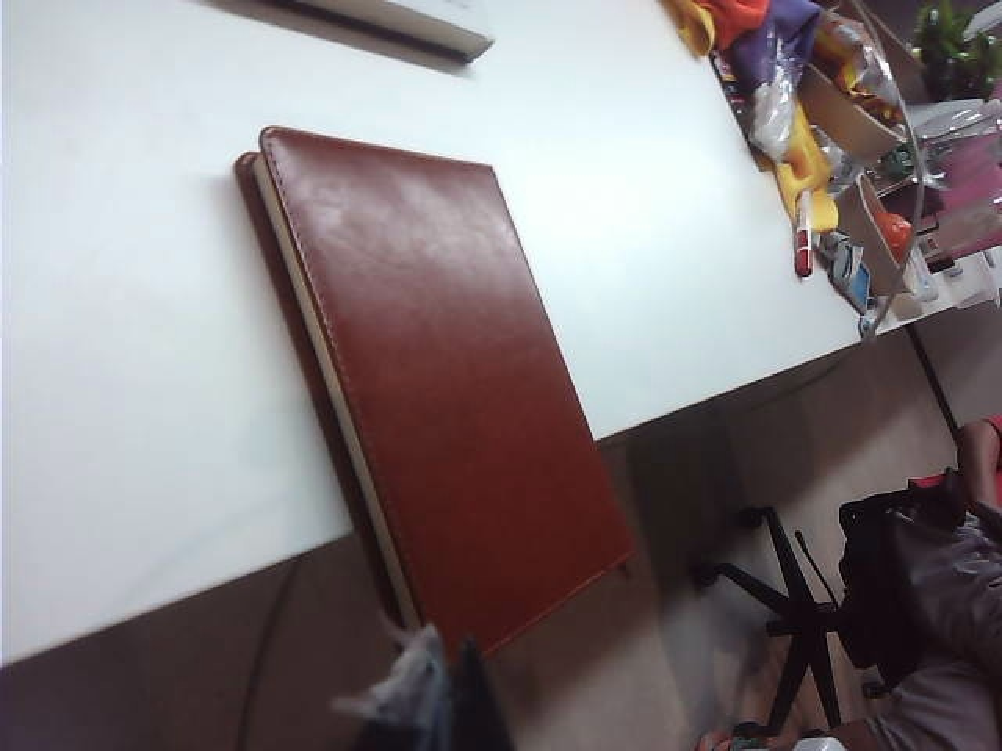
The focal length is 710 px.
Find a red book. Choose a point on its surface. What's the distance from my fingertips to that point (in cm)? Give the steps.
Where the fingertips would meet: at (444, 662), depth ≈ 9.5 cm
Red book: at (454, 391), depth ≈ 29.8 cm
Forward = object depth − fingertip depth = 29.8 − 9.5 = 20.3 cm
Right of the fingertips ≈ -1.6 cm
Down from the fingertips ≈ -3.2 cm
Total distance = √(forward² + right² + down²) = √(20.3² + (-1.6)² + (-3.2)²) = 20.6 cm
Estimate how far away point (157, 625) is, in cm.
21.9
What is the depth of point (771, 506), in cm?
214.2
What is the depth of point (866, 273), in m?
0.948
